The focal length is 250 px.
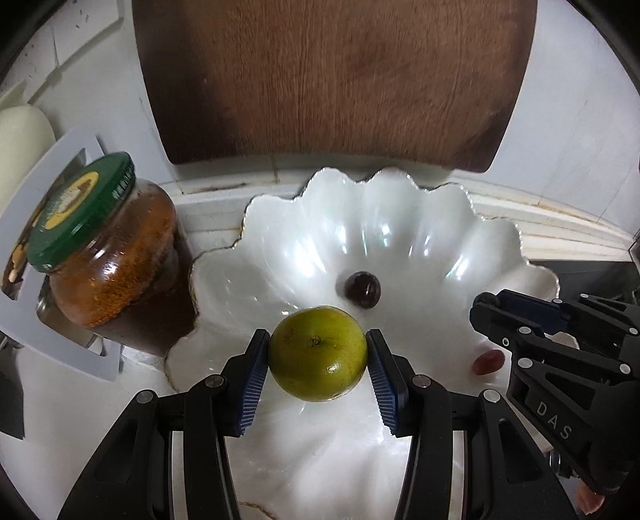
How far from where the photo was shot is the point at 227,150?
0.513 ft

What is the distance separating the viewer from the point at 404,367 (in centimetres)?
8.4

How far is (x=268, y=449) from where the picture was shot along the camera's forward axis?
4.68 inches

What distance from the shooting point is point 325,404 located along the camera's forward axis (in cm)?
15.5

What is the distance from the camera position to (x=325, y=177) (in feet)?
0.614

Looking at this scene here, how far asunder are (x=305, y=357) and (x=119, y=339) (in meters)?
0.125

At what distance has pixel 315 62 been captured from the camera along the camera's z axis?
0.350ft

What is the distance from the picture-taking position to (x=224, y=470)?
41 mm

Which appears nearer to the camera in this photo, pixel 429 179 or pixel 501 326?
pixel 501 326

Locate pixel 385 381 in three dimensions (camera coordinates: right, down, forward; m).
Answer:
(0.024, 0.038, 0.078)

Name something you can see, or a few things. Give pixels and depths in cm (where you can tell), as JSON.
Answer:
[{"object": "white worktop", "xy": [48, 404]}, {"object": "scalloped white bowl", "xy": [440, 224], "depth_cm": 20.5}, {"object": "broad dark wooden board", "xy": [332, 80], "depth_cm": 11.7}, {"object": "small red fruit", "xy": [488, 361], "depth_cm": 15.1}, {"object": "glass jar", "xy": [108, 264]}, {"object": "green apple", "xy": [318, 354], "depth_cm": 9.4}]

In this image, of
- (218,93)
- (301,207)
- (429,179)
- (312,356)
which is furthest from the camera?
(429,179)

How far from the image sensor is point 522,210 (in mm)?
224

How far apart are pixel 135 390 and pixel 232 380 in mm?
169

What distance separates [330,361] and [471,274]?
178 mm

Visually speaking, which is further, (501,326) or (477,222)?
(477,222)

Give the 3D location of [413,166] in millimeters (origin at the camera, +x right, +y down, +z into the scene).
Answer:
(88, -97, 201)

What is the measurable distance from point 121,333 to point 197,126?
5.73 inches
